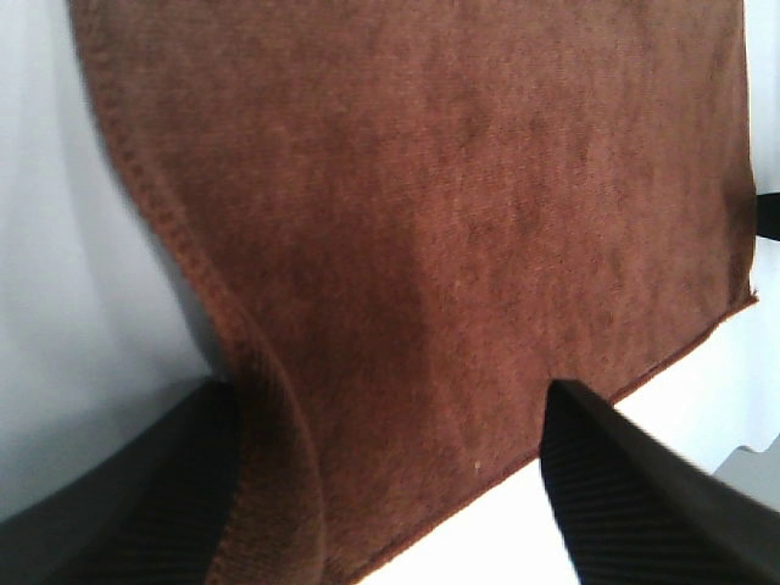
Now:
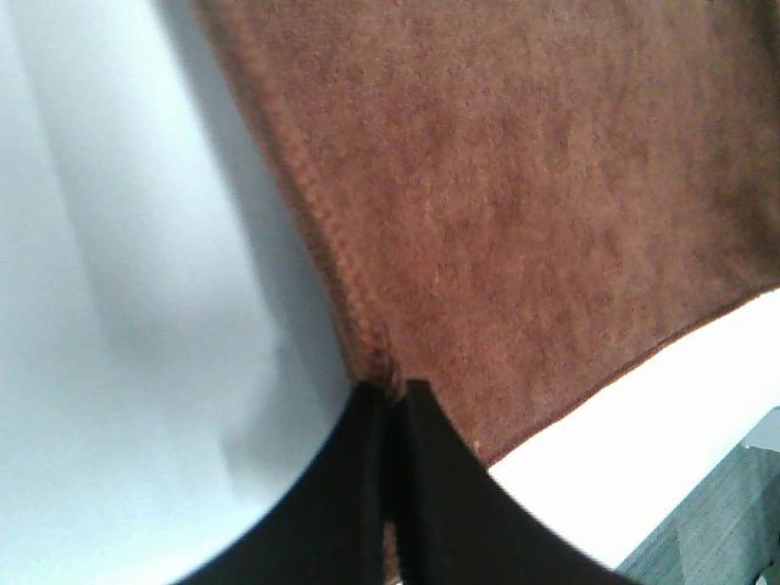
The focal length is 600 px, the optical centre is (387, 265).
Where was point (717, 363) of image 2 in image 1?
[695, 395]
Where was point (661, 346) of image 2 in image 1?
[652, 373]
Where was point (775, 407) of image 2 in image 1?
[739, 443]
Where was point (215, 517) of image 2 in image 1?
hidden
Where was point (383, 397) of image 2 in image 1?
on the gripper
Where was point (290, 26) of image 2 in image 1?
out of view
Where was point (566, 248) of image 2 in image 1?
[579, 263]
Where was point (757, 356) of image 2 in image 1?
[728, 391]
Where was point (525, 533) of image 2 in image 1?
on the gripper
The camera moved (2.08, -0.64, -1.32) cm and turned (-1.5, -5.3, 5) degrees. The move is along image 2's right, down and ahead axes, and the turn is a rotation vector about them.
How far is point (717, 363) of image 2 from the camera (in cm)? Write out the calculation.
In image 1: (695, 395)
Lens distortion: small
Without the rotation = (695, 395) rotated by (1.5, 5.3, -5) degrees = (777, 354)
Parallax in x = 777 − 717 = 60 px
Pixels from centre = 777 − 387 = 390 px
Depth = (focal length × move right − pixels from centre × move ahead) ÷ parallax = (600 × 2.08 − 390 × (-1.32)) ÷ 60 = (1248 − (-514.8)) ÷ 60 = 1762.8 ÷ 60 = 29.4 cm
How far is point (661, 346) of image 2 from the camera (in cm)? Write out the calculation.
In image 1: (652, 373)
Lens distortion: small
Without the rotation = (652, 373) rotated by (1.5, 5.3, -5) degrees = (728, 335)
Parallax in x = 728 − 661 = 67 px
Pixels from centre = 728 − 387 = 341 px
Depth = (focal length × move right − pixels from centre × move ahead) ÷ parallax = (600 × 2.08 − 341 × (-1.32)) ÷ 67 = (1248 − (-450.12)) ÷ 67 = 1698.12 ÷ 67 = 25.3 cm
